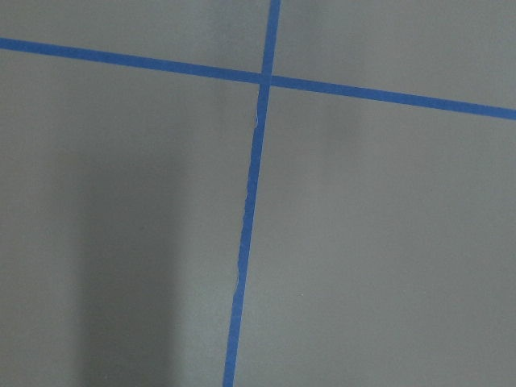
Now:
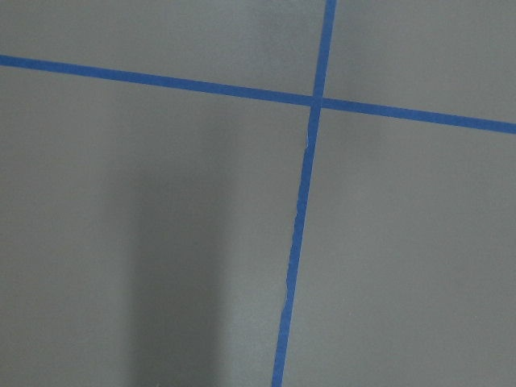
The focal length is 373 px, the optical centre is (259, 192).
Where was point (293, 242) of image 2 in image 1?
[244, 224]
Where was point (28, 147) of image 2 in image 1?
out of view
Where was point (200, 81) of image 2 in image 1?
[142, 57]
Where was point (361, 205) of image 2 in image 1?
[312, 185]
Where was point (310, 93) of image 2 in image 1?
[259, 71]
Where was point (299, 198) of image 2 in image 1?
[249, 180]
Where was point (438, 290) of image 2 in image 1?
[388, 269]
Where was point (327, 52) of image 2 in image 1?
[276, 27]
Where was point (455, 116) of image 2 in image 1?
[404, 95]
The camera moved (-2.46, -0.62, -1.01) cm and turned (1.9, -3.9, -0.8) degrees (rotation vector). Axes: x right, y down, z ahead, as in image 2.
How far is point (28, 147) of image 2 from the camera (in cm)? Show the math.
Match in image 1: out of view, so can't triangulate
Depth by eye ≈ 36.7 cm
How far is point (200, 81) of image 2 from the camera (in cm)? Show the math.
Match in image 1: (142, 57)
Lens distortion: small
Corrected for the turn = (142, 57) rotated by (-1.9, 3.9, 0.8) degrees = (172, 72)
Disparity in x = 172 - 200 = -28 px
Pixels from centre = 172 - 259 = -87 px
Depth = (focal length * move right - pixels from centre * move ahead) / disparity = (373 * (-2.46) - (-87) * (-1.01)) / (-28) = (-917.58 - 87.87) / (-28) = -1005.45 / (-28) = 35.9 cm
